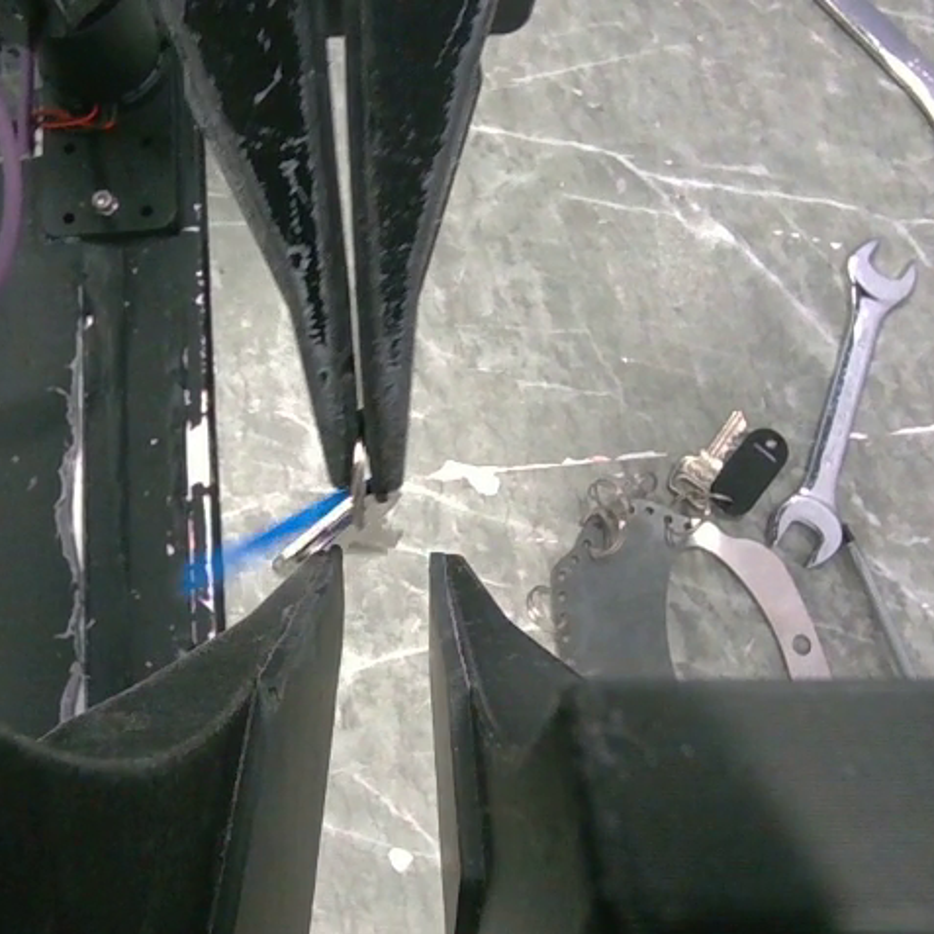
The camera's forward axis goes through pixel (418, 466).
where is the slim silver spanner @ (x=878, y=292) relative to the camera? answer as x, y, z in millimetres, using x forward, y left, z up.
=> 427, -232, 88
hey, could you tell me where the black tag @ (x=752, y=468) is compared to the gripper's fingertips? i'd like x, y, z in millimetres, with the camera's axes being x forward, y left, z up.
=> 259, -166, 17
